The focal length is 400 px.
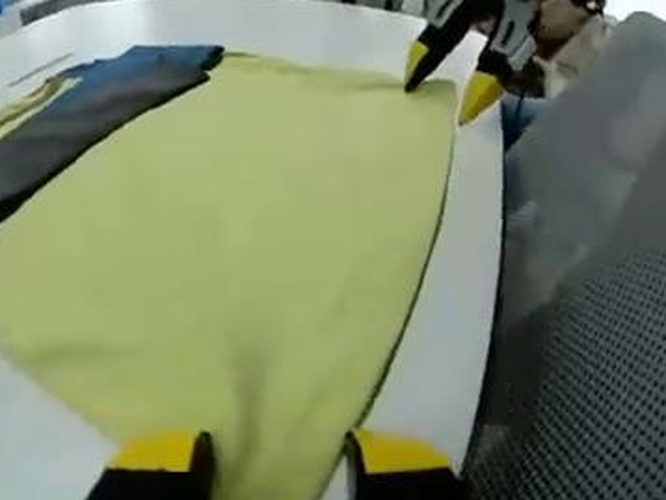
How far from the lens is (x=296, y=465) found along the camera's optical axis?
117 millimetres

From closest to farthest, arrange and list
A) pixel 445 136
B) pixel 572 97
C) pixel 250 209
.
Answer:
pixel 250 209
pixel 572 97
pixel 445 136

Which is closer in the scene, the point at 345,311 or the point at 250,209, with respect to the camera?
the point at 345,311

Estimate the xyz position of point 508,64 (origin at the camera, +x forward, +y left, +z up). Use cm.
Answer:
(27.5, -15.0, 15.2)

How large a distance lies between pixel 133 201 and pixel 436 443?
0.639 ft

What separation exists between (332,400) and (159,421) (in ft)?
0.209

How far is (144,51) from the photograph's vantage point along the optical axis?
38.9 cm

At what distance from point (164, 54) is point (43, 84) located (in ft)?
0.512

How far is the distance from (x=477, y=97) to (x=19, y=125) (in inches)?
15.98

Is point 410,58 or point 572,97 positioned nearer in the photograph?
point 572,97

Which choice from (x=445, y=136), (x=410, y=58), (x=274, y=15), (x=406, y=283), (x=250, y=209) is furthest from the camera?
(x=274, y=15)

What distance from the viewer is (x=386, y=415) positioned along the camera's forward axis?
0.134m

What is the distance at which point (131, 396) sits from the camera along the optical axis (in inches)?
4.91

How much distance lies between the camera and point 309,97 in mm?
313

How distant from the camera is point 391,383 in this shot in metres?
0.143

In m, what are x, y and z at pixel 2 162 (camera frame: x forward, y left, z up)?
(0.217, 0.249, 0.073)

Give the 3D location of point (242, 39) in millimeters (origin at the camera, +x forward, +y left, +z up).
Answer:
(440, 105, 270)

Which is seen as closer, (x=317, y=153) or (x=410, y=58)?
(x=317, y=153)

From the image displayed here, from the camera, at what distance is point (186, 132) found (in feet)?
0.845

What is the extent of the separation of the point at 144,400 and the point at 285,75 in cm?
31.6

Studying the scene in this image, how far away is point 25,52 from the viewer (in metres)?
0.486

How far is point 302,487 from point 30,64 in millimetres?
660

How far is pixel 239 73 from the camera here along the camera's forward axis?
13.58 inches
